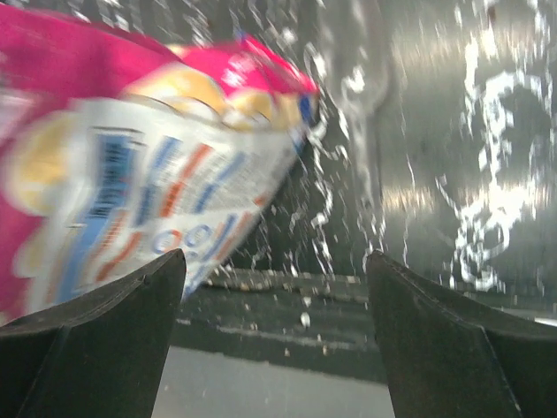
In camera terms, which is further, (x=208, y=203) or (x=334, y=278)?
(x=334, y=278)

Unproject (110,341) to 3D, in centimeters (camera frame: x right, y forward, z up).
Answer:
(-4.1, 8.3, -3.2)

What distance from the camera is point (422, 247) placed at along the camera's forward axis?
1.277ft

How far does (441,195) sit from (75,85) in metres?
0.34

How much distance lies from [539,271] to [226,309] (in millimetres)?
402

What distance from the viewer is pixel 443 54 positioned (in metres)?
0.33

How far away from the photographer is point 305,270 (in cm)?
45.6

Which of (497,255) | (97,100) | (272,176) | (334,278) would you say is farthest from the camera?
(334,278)

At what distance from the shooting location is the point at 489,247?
0.36m

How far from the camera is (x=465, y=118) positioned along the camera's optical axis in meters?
0.34

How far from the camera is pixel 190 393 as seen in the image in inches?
24.30

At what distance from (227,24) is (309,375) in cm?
48.0

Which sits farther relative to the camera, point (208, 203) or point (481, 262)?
point (481, 262)

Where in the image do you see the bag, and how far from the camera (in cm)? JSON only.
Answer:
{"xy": [127, 166], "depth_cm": 19.3}

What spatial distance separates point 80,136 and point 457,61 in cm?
33.0

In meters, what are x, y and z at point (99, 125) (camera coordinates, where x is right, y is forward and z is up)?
(-0.086, 0.166, 0.040)

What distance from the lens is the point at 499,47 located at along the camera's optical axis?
0.31 m

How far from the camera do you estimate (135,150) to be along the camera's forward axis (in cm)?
19.0
